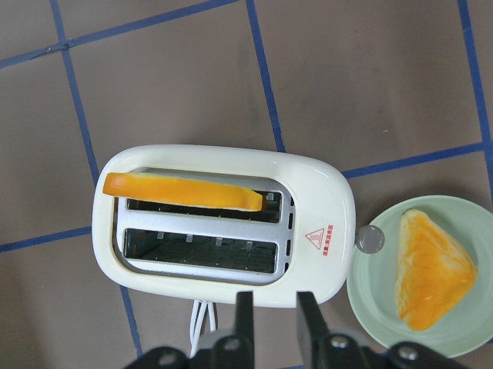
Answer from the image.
Input: The toaster at pixel (204,254) on the left side of the tool?
Output: yes
Input: If we only count the gripper's forward direction, how far is the toaster at pixel (204,254) from the fingertips? A rough figure will do.
Output: 7 inches
